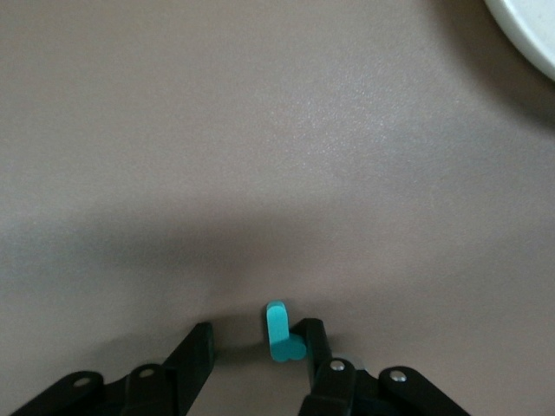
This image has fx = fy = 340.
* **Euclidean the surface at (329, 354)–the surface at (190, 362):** 2.1 inches
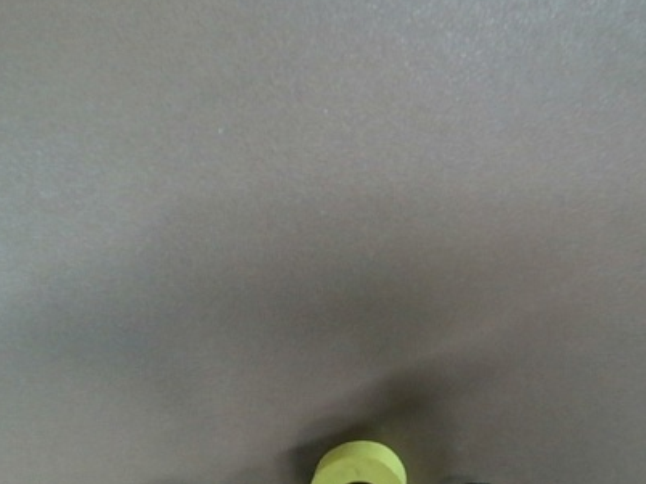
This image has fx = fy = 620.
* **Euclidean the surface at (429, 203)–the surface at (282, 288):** 1.6 inches
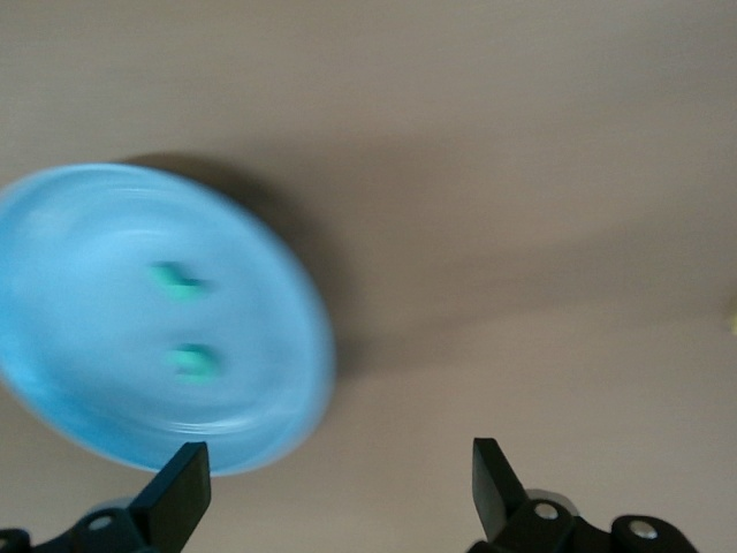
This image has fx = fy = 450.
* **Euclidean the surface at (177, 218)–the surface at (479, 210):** 6.0 inches
